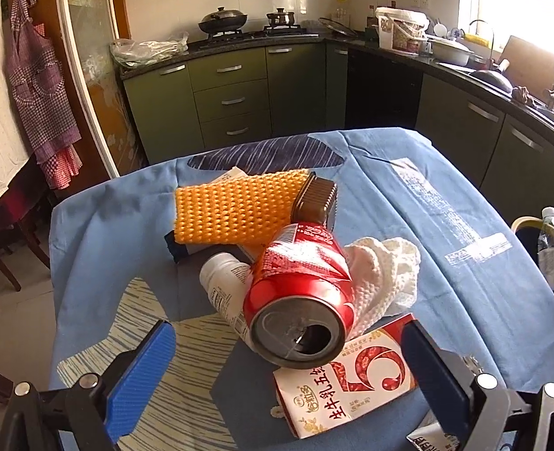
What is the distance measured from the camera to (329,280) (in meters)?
0.152

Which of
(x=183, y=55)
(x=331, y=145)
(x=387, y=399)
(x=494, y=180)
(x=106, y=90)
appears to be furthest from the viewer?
(x=183, y=55)

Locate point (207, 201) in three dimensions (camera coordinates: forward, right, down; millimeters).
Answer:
(246, -64, -23)

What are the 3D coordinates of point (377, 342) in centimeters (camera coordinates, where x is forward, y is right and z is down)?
(16.8, 6.9, 8.0)

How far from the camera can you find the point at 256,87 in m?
1.598

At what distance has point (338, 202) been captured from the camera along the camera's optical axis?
335 millimetres

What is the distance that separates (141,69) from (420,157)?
1595mm

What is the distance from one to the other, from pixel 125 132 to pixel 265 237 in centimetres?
154.0

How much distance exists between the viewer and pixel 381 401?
0.139 m

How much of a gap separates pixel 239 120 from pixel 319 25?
978 mm

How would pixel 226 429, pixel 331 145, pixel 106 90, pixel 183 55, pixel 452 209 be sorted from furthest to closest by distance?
pixel 183 55
pixel 106 90
pixel 331 145
pixel 452 209
pixel 226 429

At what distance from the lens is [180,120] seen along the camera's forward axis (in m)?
1.594

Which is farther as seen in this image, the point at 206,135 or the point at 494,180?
the point at 206,135

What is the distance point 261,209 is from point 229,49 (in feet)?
5.153

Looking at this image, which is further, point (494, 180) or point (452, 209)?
point (494, 180)

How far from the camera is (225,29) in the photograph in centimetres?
146.0

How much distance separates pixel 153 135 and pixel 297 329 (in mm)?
1795

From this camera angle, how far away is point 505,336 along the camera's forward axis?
182 millimetres

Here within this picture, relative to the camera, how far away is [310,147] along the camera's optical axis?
0.405 m

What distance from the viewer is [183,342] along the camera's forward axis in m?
0.217

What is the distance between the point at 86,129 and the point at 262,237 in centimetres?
113.4

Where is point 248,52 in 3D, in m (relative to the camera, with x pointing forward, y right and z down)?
(1.433, -0.184, -1.060)

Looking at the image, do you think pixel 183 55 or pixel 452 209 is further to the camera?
pixel 183 55
